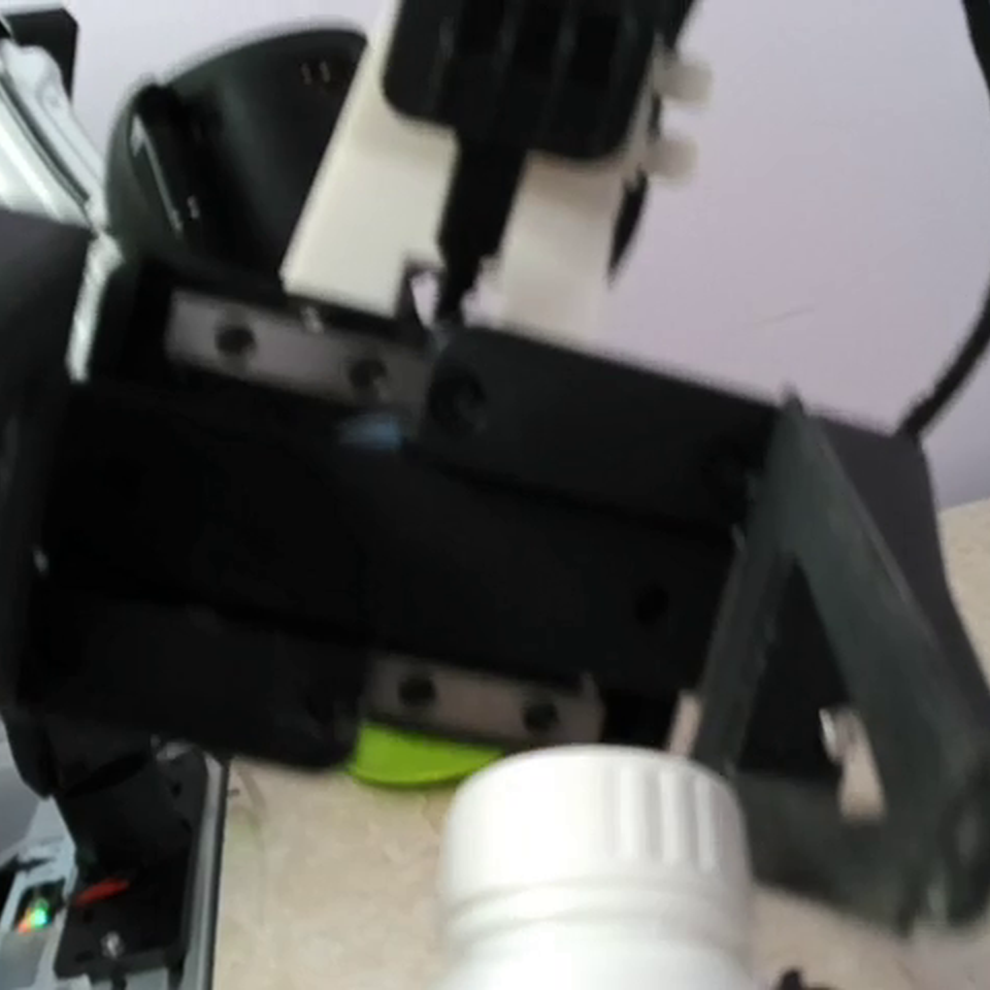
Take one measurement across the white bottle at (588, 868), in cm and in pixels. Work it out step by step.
Physical size ≈ 2.8 cm
Endpoints: (442, 868), (747, 868)
Size in the image = 747 - 442 = 305 px
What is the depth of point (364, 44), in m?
0.214
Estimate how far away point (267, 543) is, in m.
0.138
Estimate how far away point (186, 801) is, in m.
0.605
